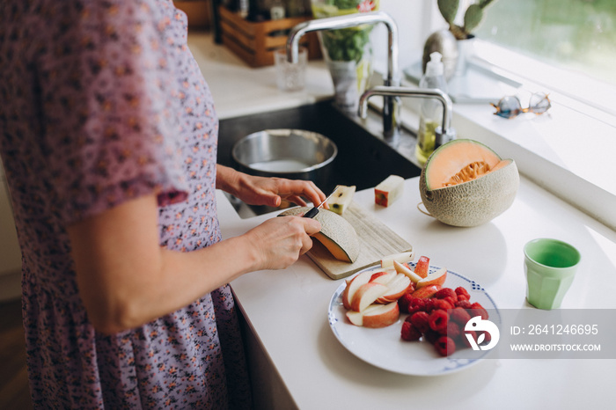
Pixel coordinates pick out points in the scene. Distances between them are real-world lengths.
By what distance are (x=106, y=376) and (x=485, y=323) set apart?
612mm

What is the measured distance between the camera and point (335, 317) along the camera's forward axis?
33.3 inches

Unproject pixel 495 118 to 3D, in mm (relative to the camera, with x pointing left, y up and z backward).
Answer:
(-521, 240, -1426)

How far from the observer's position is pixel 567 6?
1.52 m

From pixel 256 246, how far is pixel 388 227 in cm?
37

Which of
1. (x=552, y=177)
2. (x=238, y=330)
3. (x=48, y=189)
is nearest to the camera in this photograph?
(x=48, y=189)

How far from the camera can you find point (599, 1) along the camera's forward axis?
1.41 meters

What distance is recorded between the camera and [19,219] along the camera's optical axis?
768mm

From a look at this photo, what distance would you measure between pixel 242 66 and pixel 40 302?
159 cm

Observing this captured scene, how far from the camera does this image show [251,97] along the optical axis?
1863mm

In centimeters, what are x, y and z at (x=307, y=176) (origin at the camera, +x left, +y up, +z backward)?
(0, 8, -140)

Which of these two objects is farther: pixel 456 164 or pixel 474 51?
pixel 474 51

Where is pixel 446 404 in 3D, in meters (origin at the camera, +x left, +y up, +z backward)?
(-0.19, -0.28, -0.72)

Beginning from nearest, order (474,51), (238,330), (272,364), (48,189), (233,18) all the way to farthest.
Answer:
(48,189) → (272,364) → (238,330) → (474,51) → (233,18)

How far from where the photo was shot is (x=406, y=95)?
1.27m

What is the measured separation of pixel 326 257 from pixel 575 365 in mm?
460

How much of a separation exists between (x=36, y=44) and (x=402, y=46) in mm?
1645

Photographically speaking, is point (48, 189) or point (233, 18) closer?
point (48, 189)

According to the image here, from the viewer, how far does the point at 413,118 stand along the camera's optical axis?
163cm

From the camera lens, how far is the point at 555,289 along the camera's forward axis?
84cm

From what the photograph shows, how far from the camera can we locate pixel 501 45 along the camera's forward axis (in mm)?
1821

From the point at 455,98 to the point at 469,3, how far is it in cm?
51

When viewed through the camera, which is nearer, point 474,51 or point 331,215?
point 331,215
